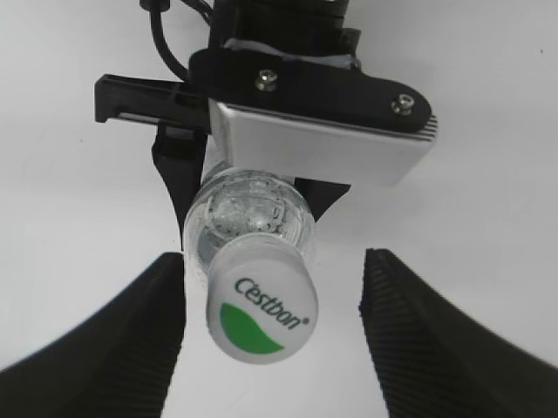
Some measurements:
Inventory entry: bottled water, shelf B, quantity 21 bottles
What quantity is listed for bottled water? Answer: 21 bottles
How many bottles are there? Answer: There is one bottle.
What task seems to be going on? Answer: Gripping a bottle
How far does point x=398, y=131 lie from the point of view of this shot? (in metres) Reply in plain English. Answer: Point x=398, y=131 lies at roughly 0.131 m from the camera.
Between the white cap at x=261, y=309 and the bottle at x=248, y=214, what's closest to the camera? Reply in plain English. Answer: Of the white cap at x=261, y=309 and the bottle at x=248, y=214, the camera is closer to the white cap.
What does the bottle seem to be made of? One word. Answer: Plastic
